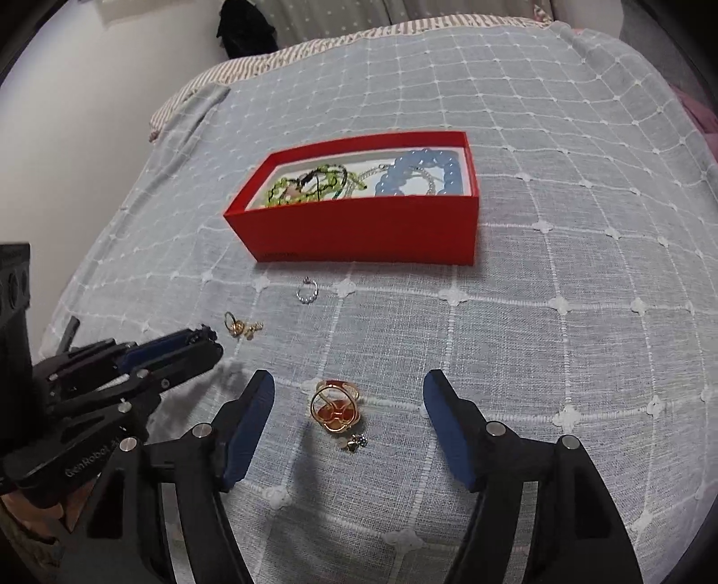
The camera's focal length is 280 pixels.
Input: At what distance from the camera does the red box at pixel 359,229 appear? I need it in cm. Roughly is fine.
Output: around 17 cm
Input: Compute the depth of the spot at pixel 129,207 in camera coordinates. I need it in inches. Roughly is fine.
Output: around 21 in
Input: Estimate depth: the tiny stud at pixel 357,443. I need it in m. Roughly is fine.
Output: around 0.13 m
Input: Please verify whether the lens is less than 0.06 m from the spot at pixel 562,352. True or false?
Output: false
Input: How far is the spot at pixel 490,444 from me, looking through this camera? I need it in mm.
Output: around 66 mm
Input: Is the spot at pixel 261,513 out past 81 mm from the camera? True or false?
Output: true
